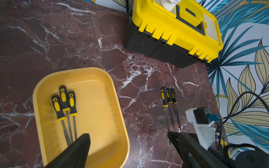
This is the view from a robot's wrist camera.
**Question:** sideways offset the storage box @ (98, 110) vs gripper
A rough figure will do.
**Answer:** From here, 4 in left.

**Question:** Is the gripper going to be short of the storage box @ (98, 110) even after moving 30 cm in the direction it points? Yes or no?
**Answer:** no

